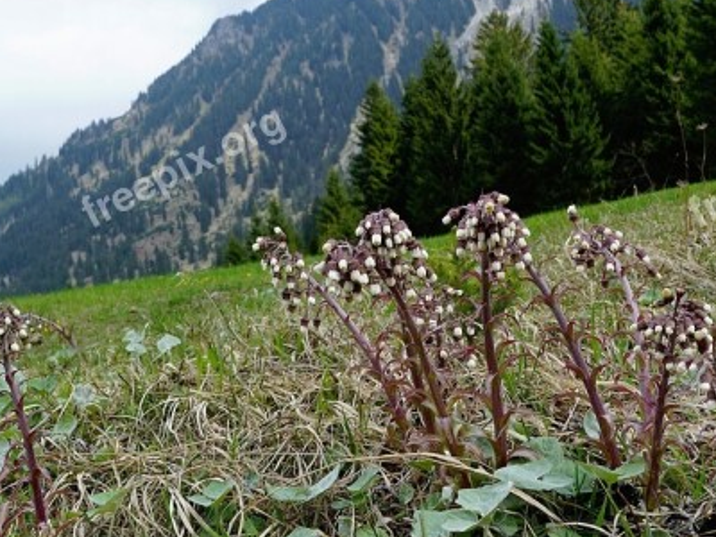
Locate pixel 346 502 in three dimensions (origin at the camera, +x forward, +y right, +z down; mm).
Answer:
(2525, -48, 730)

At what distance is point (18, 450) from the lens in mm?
2606

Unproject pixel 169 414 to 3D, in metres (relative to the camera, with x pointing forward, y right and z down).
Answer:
(3.37, -0.83, 0.64)

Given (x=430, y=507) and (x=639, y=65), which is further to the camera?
(x=639, y=65)

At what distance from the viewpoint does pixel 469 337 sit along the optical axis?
339 centimetres

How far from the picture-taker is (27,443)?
2428 mm

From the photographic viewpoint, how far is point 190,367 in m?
3.72

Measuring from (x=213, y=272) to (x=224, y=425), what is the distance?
15.3 m

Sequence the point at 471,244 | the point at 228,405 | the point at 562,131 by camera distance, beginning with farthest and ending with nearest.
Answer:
1. the point at 562,131
2. the point at 228,405
3. the point at 471,244

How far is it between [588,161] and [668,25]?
37.4ft

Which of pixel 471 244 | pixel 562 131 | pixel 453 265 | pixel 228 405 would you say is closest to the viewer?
pixel 471 244

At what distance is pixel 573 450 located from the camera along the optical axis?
9.07 feet

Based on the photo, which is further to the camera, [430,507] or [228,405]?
[228,405]

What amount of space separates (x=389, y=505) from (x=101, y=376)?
2.03 meters

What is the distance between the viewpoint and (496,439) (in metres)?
2.44

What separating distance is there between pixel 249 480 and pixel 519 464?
3.09 ft

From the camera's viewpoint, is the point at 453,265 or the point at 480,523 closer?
the point at 480,523

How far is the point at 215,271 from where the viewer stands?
19.2 metres

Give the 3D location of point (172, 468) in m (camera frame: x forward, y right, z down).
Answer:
(2.90, -0.70, 0.75)

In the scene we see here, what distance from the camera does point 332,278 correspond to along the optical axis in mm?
2319

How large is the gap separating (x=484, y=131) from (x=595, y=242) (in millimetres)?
44318

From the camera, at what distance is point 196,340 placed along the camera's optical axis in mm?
4293

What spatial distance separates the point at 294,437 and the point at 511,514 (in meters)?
0.95
